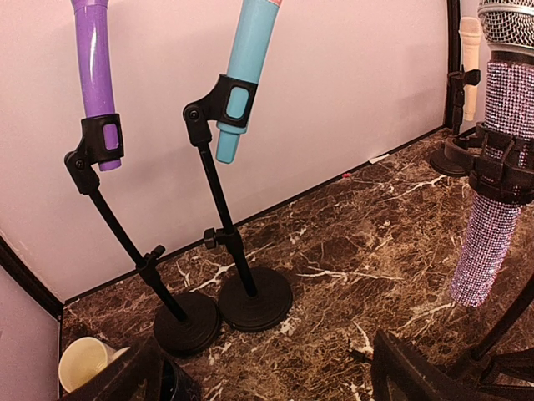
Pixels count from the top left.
Q1. Should the camera swing left or right to carry the glittery microphone @ (492, 230) away from the centre of the view?
A1. left

Q2. Suppose a check flags an error unless the glittery microphone @ (492, 230) sits left of the gripper from the camera's view. Would the check pass?
A2. no

